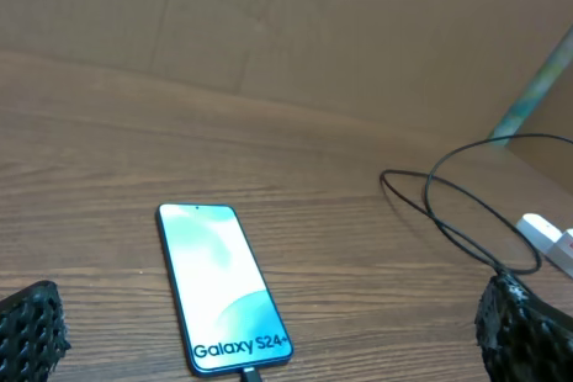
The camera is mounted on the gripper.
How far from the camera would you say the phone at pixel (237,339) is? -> About 0.272 m.
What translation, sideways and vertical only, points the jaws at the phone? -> Left: 0.014 m, down: 0.157 m.
